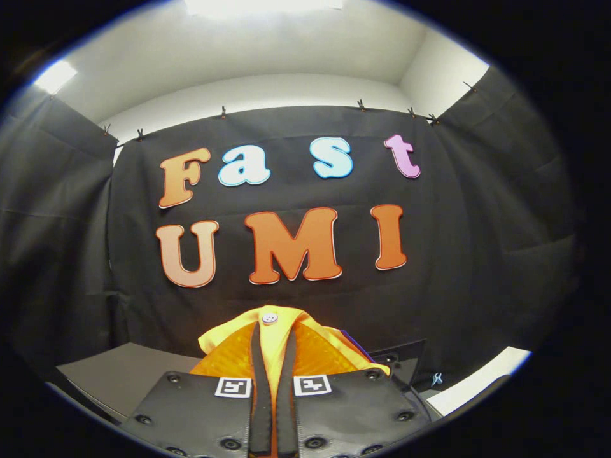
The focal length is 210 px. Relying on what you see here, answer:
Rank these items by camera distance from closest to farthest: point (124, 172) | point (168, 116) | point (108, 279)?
point (108, 279), point (124, 172), point (168, 116)

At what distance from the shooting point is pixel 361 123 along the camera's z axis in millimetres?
981

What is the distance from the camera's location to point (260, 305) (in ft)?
2.529

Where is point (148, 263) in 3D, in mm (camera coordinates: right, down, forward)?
(-731, 189, 745)

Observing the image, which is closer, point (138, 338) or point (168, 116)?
point (138, 338)

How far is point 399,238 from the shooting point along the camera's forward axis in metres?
0.865

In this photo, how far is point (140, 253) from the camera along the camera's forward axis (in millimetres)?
737

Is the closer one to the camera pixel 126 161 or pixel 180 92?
pixel 126 161

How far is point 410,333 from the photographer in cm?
80.0

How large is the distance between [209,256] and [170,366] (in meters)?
0.550

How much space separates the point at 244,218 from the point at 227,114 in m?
0.731

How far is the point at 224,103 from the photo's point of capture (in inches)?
40.44

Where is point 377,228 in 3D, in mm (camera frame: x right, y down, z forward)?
(316, -3, 864)

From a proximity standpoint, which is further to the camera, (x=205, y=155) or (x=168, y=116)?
(x=168, y=116)

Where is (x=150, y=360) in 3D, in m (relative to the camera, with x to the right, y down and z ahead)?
(-0.395, 0.416, 0.307)

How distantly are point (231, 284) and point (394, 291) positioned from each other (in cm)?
71.4

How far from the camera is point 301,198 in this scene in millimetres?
855

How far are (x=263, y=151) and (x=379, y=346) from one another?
47.52 inches

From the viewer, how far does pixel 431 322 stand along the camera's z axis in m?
0.812

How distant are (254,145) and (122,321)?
1251mm

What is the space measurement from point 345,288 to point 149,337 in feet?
3.422

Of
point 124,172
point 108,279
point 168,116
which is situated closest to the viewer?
point 108,279

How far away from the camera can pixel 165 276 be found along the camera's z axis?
75.2 centimetres
